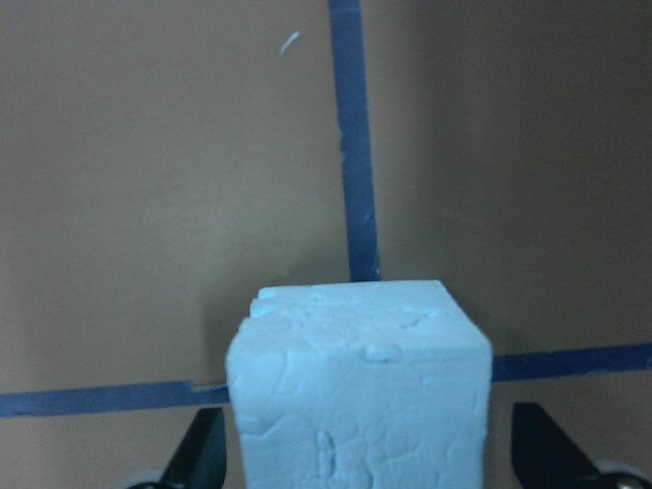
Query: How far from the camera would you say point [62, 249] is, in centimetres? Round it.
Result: 16 cm, roughly.
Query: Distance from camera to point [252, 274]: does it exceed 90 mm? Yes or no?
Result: Yes
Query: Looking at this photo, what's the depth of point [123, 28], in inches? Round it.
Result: Approximately 6 in.
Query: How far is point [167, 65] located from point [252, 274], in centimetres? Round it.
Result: roughly 7 cm
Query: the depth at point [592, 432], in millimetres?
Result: Estimated at 172 mm.
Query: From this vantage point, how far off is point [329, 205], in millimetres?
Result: 156 mm.
